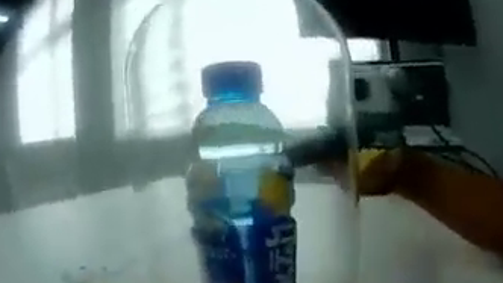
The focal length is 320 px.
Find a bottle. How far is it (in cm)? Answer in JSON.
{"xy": [241, 174], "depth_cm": 18.5}
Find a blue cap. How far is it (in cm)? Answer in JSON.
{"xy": [235, 76], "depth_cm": 19.1}
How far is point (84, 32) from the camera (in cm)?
255.2
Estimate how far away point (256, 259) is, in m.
0.190
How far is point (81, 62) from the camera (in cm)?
261.1
